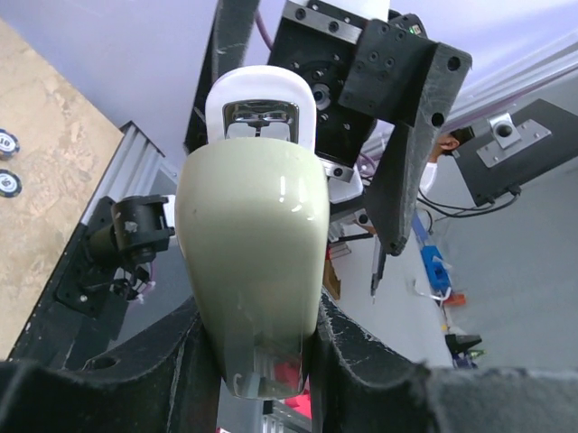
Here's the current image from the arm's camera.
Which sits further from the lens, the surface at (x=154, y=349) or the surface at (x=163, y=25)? the surface at (x=163, y=25)
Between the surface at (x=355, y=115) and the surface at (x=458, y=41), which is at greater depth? the surface at (x=458, y=41)
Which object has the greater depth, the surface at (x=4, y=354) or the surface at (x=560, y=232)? the surface at (x=560, y=232)
